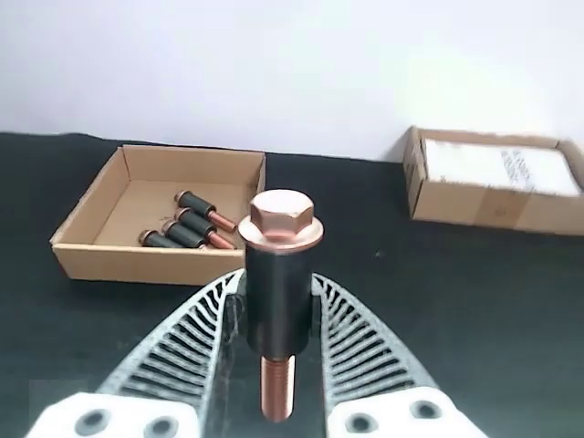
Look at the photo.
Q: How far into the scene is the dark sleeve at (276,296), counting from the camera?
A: 11.4 cm
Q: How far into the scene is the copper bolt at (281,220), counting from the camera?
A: 10.8 cm
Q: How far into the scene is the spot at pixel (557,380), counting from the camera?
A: 30.5 cm
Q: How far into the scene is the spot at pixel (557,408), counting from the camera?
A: 29.0 cm
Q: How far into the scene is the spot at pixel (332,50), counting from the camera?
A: 44.8 cm
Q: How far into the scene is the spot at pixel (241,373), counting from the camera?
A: 30.6 cm
